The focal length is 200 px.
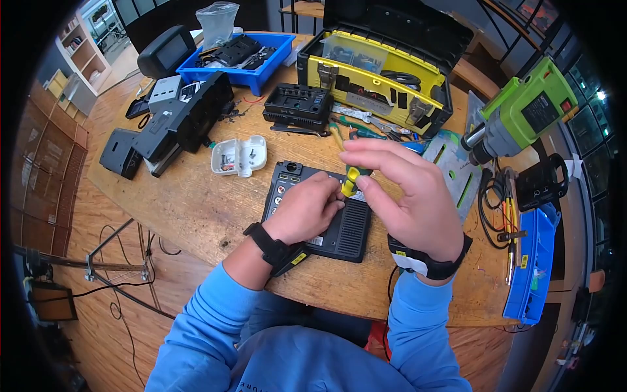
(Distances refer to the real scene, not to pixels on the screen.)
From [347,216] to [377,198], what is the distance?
0.516 ft

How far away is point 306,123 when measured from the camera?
0.40 meters

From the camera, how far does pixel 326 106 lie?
40.1 centimetres

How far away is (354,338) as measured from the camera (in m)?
0.53

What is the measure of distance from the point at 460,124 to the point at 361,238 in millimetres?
519

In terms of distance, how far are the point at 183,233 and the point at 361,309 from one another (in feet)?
1.30

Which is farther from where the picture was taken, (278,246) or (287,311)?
(287,311)

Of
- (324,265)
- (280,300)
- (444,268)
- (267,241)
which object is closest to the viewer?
(444,268)

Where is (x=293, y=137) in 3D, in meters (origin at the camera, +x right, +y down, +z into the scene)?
(-0.048, -0.145, 0.423)

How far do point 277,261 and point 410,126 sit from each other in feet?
1.37

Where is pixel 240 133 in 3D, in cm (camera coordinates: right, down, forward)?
(-17.6, -16.5, 42.6)

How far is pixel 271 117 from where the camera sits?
414 mm

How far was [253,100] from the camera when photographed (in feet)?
1.48

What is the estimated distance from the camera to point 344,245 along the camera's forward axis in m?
0.34

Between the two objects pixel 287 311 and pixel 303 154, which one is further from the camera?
pixel 287 311

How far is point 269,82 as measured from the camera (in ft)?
1.49

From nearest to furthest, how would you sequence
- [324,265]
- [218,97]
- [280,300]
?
[324,265]
[218,97]
[280,300]

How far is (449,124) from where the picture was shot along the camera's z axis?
47.8cm

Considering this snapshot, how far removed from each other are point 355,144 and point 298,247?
0.17 meters

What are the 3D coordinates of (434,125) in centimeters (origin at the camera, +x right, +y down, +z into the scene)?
(27.0, -17.8, 37.2)

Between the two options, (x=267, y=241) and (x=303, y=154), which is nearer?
(x=267, y=241)

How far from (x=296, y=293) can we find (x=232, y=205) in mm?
213

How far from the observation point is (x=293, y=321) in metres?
0.51
